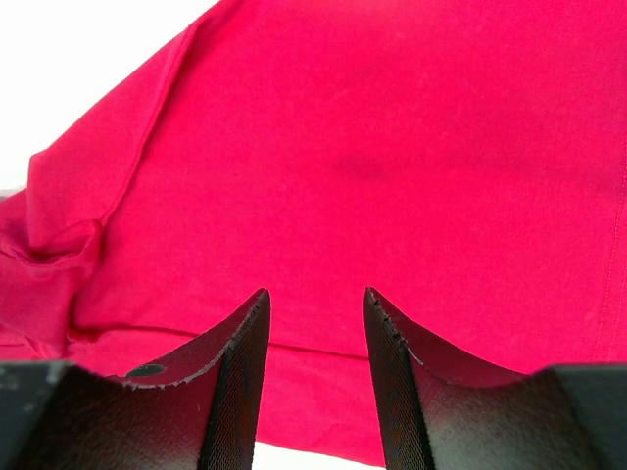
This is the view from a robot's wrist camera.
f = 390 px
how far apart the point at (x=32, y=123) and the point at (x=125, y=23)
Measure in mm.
Approx. 115 mm
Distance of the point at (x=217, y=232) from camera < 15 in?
Yes
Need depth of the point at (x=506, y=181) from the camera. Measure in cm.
Approx. 21 cm
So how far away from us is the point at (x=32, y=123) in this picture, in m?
Approx. 0.28 m
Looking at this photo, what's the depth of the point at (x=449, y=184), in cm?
Approx. 22 cm
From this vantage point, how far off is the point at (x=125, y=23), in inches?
Approx. 9 in
